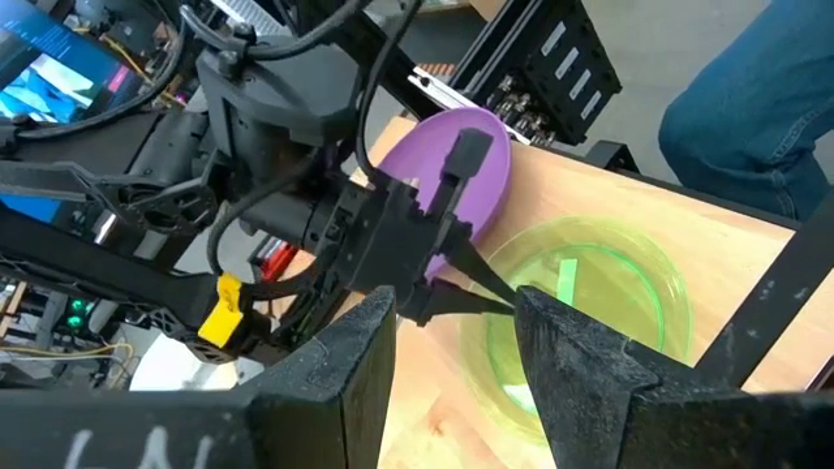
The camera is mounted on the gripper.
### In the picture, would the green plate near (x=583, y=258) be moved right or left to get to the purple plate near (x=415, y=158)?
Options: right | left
left

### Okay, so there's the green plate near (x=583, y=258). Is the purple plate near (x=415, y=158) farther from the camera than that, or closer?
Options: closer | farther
farther

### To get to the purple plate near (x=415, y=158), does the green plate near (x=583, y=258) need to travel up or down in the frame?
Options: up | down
up

